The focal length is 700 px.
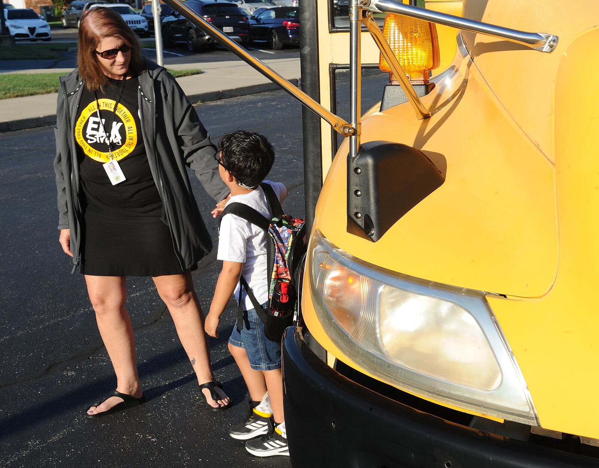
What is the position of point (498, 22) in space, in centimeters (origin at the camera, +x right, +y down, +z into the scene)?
(54, -57, 190)

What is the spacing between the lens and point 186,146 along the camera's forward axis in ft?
9.86

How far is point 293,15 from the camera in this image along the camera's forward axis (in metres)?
24.2

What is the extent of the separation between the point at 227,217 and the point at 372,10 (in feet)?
4.25

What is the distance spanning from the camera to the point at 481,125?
1.61 meters

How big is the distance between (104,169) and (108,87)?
0.35 meters

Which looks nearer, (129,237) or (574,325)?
(574,325)

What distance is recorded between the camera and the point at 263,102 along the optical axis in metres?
12.8

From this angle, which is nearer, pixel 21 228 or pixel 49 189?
pixel 21 228

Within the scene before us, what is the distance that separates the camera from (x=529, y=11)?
1.77 metres

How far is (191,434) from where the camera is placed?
2.96 m

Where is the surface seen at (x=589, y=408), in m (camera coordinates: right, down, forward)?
(0.48, 0.29, 1.16)

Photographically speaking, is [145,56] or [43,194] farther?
[43,194]

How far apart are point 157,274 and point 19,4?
5748 centimetres

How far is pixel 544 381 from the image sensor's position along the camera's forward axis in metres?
1.20

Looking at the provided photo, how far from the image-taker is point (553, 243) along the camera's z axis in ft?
4.22

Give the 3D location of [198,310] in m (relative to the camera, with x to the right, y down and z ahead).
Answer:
(-0.46, 0.35, 3.21)

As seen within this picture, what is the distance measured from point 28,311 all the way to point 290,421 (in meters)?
3.01

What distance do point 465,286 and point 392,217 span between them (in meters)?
0.24

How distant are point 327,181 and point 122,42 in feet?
4.75

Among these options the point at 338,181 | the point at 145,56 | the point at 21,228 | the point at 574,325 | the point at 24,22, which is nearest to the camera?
the point at 574,325

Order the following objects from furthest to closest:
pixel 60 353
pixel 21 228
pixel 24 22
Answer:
pixel 24 22, pixel 21 228, pixel 60 353

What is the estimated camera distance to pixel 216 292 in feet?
8.61
